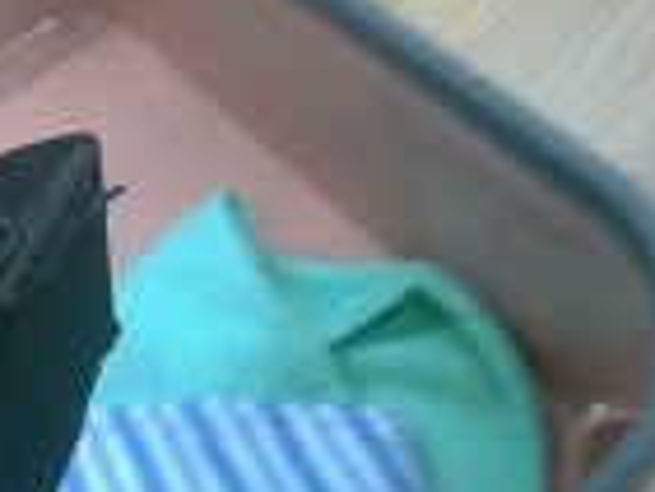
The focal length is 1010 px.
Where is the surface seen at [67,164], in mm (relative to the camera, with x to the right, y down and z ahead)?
(-25, -8, 97)

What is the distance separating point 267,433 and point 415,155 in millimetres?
71

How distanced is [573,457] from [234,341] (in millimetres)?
83

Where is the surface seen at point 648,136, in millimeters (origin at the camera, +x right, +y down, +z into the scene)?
(90, -31, 280)

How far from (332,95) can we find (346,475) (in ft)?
0.286

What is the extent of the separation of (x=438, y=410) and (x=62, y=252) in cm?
16.1

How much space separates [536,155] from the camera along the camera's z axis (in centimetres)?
17.9

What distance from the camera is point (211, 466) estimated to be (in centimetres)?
22.6

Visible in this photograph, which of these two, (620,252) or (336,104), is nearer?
(620,252)

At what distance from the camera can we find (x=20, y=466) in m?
0.081

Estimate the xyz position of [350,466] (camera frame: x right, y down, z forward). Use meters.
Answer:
(0.005, 0.048, 0.222)

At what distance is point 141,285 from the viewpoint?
247 millimetres

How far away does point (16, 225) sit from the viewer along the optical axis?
8.6 cm

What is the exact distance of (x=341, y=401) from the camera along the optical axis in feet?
0.778

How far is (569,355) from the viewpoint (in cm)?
22.2

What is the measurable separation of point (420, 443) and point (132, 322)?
0.074m

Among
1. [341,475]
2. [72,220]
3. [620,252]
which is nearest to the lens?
[72,220]

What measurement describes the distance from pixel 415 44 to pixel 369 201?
0.233 ft

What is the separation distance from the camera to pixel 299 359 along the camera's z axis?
0.236 metres

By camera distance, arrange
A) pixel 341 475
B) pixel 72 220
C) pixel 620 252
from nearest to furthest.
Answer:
pixel 72 220
pixel 620 252
pixel 341 475

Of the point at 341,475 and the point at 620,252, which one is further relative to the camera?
the point at 341,475

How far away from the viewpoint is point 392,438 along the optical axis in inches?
8.89
